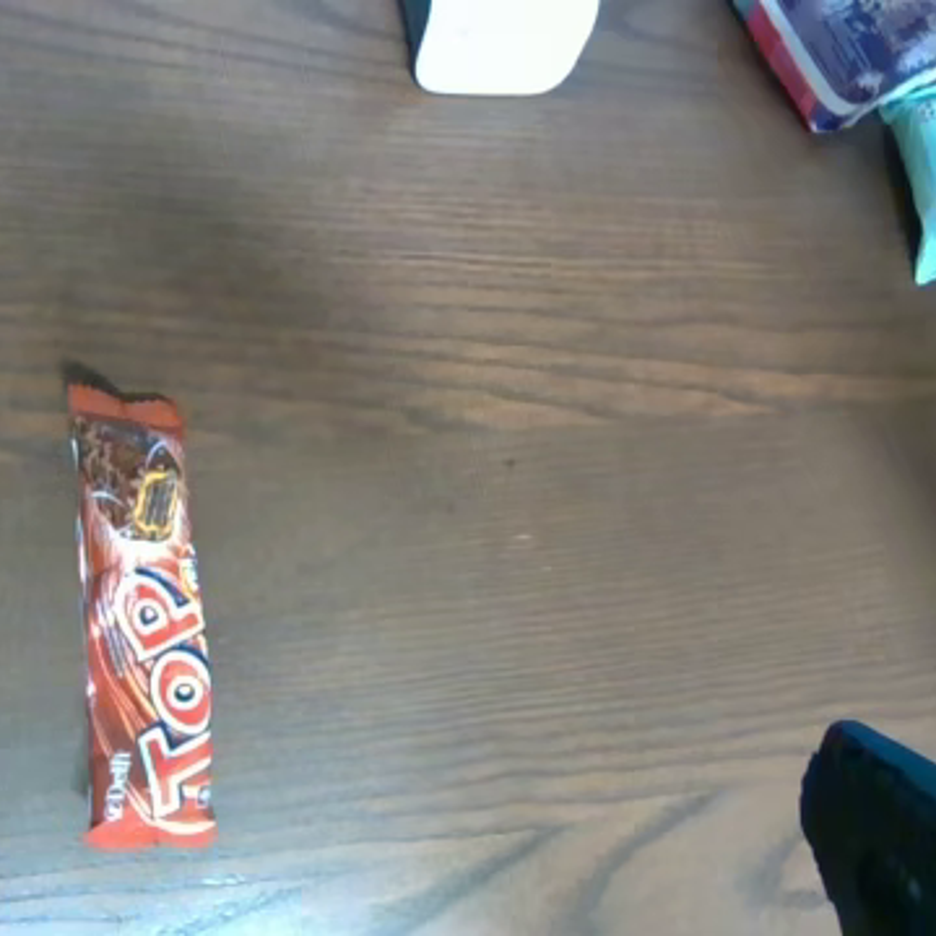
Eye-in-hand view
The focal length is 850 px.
Query: To tow the red candy bar toward the nearer side edge of the picture, do you pull it left?
Result: yes
Query: Between the red candy bar and the white barcode scanner, which has the larger pixel column number, counting from the image's left edge: the white barcode scanner or the red candy bar?
Result: the white barcode scanner
